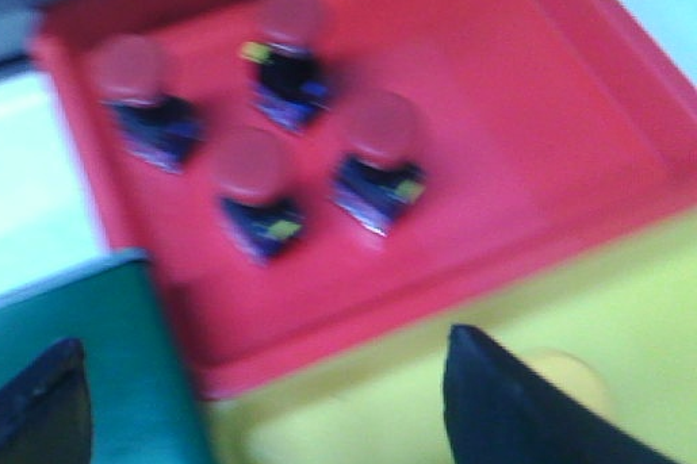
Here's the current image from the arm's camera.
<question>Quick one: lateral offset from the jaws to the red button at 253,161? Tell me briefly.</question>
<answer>Looks like 0.5cm left.</answer>
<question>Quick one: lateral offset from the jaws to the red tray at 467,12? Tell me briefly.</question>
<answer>Looks like 13.4cm right.</answer>
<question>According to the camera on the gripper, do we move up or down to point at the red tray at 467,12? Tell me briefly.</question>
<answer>Nudge it up.</answer>
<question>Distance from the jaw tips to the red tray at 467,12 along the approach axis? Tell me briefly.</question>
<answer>Around 34.7cm to go.</answer>
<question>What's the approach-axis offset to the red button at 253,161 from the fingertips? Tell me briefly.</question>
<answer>Roughly 19.0cm.</answer>
